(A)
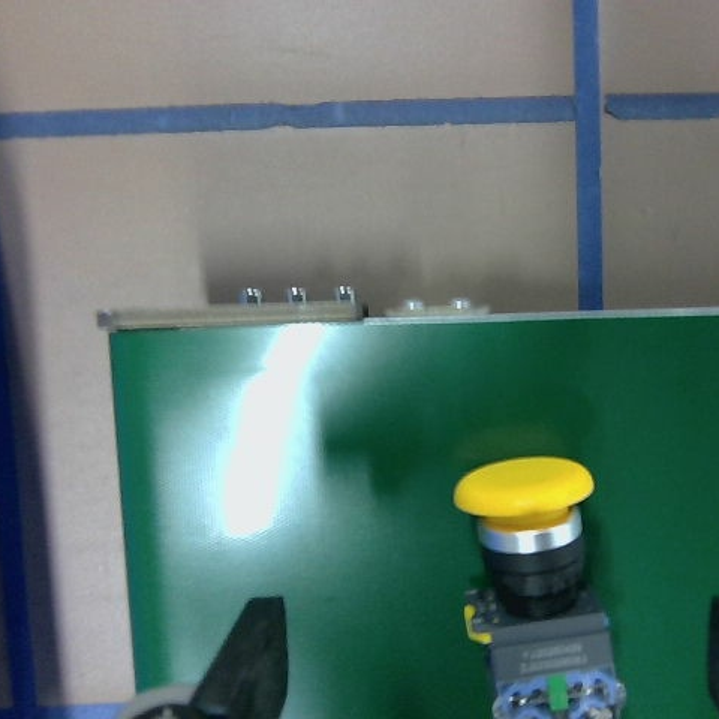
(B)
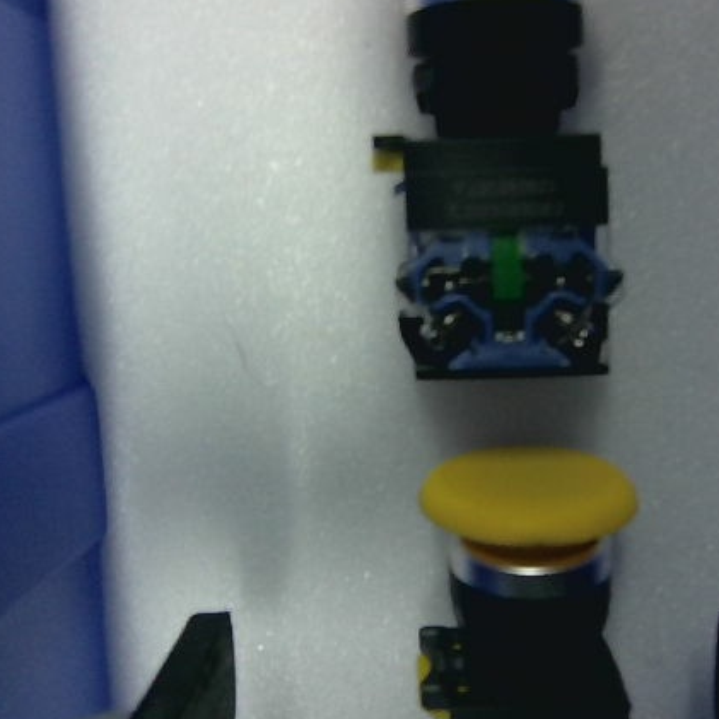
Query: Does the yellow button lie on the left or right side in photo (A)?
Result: right
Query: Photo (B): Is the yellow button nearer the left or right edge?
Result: right
